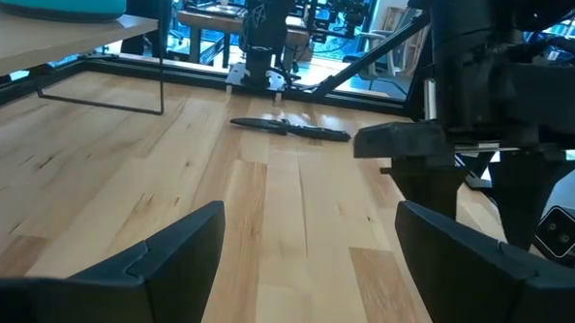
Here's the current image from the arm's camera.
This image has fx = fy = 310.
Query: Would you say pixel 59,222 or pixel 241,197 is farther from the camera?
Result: pixel 241,197
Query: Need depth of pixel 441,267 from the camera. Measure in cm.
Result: 8.1 centimetres
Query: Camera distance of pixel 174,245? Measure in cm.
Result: 7.1 centimetres
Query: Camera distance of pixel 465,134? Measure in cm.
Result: 20.7 centimetres
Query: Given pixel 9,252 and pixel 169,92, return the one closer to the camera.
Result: pixel 9,252
